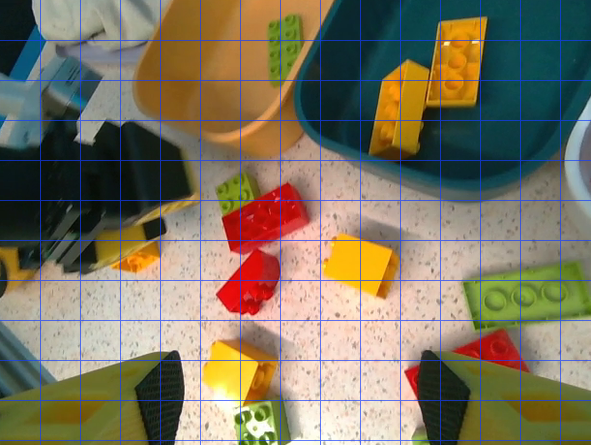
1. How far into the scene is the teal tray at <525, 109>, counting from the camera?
It's about 0.255 m away.
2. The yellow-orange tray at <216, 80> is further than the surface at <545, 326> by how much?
Around 0.157 m deeper.
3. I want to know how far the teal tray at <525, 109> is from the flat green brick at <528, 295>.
Around 0.125 m, point to point.
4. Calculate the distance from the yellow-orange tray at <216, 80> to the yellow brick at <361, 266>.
Estimated: 0.249 m.
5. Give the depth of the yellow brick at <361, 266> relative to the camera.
Roughly 0.244 m.
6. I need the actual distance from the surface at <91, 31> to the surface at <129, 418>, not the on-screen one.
I'd say 0.517 m.
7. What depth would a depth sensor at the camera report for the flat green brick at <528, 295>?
Looks like 0.222 m.
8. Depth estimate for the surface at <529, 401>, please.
Approximately 0.069 m.
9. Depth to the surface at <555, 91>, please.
The camera is 0.250 m from the surface at <555, 91>.
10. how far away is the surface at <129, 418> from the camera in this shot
Close to 0.066 m.
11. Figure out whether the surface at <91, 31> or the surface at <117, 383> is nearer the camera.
It's the surface at <117, 383>.
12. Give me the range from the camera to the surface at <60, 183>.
The depth is 0.189 m.
